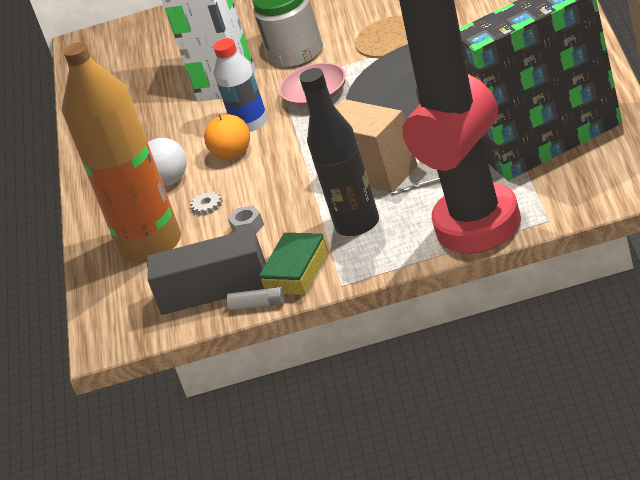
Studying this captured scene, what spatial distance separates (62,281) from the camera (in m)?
4.185

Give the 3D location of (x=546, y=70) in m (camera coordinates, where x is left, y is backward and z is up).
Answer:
(-0.285, -2.683, 0.213)

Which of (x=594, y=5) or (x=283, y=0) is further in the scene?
(x=283, y=0)

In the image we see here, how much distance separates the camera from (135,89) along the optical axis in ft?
10.382

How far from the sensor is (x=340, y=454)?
3.577 m

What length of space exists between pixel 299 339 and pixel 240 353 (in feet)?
0.351

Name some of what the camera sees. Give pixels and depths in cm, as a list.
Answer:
- block (205,271): 267.0 cm
- nut (245,219): 281.6 cm

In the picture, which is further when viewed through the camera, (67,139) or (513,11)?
(67,139)

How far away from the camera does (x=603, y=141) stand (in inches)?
108.52

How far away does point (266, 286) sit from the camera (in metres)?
2.674

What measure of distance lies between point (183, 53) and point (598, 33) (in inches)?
25.58

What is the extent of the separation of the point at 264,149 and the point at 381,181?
232mm

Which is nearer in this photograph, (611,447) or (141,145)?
(141,145)

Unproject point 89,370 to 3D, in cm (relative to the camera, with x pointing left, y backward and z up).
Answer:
(28.7, -265.4, -16.2)

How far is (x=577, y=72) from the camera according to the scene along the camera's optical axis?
2705mm

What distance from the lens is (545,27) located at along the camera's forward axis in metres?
2.651

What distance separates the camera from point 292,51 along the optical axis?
307.5cm

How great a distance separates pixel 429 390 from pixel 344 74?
0.827 m
